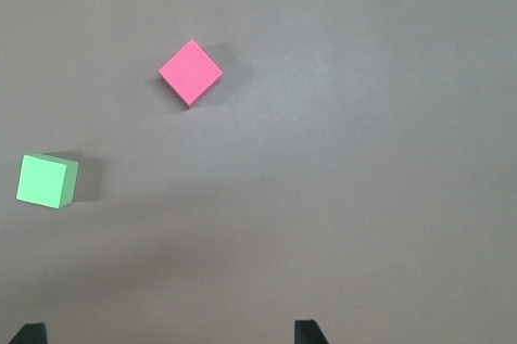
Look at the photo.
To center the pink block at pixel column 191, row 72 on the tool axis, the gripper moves 0.3 cm right and 14.6 cm up.
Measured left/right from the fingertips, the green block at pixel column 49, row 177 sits 18.4 cm left.
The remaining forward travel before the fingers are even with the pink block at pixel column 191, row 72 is 39.3 cm.
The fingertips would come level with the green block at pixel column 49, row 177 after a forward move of 39.2 cm.
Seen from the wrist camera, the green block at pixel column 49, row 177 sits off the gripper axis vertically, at 1.0 cm up.
